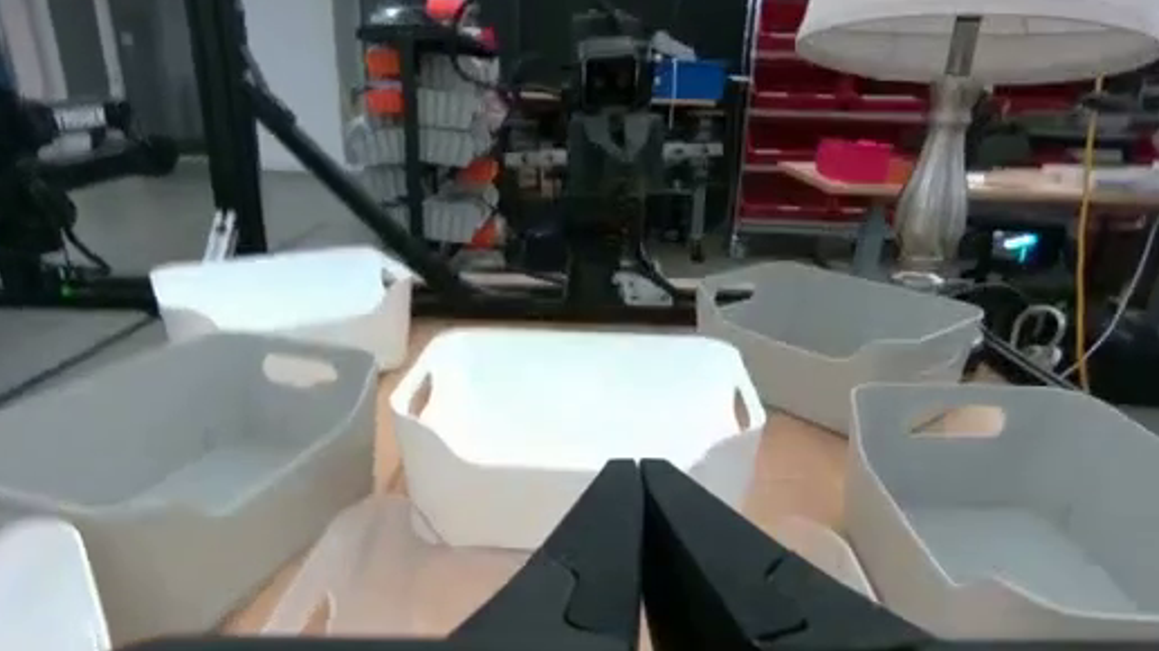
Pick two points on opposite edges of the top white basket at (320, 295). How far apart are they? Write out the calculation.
Actual span ≈ 21.9 cm
Opposite edges: (151, 277), (409, 313)
Span in the image = √((409 − 151)² + (313 − 277)²) = 260 px
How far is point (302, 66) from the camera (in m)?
4.229
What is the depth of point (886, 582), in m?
0.346
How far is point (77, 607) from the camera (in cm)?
26.5
